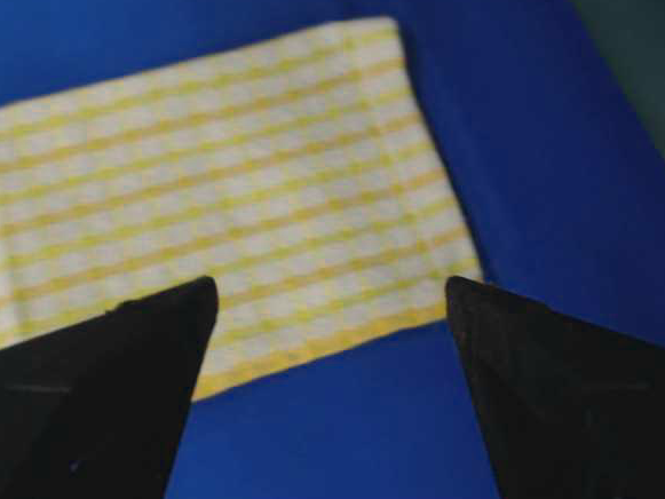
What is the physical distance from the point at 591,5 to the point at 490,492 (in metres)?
0.226

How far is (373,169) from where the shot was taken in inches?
11.98

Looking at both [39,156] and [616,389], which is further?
[39,156]

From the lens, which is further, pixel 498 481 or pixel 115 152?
pixel 115 152

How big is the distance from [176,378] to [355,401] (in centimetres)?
15.1

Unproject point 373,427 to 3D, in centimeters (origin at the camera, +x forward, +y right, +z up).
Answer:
(26.8, 1.5, -6.5)

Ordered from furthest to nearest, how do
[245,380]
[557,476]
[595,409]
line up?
[245,380] → [557,476] → [595,409]

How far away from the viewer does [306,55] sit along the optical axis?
1.050 ft

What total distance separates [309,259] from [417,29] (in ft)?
0.406

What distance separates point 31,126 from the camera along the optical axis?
30.0 cm

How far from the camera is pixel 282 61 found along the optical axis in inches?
12.55

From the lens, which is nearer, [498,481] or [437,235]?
[498,481]

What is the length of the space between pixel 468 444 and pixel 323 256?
0.089m

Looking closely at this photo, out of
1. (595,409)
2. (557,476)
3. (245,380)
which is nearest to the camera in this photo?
(595,409)

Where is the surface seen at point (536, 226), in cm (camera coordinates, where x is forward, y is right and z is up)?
(30.3, 8.3, 1.0)

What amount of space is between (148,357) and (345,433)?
169mm

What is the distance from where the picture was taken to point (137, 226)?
28.8cm

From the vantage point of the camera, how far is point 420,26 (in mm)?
338

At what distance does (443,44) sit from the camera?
33.6 centimetres

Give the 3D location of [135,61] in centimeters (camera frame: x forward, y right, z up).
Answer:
(32.2, -8.4, 8.1)

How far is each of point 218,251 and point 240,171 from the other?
3.6cm

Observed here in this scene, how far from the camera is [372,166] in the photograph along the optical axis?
1.000ft

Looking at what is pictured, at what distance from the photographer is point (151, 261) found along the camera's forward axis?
283 mm
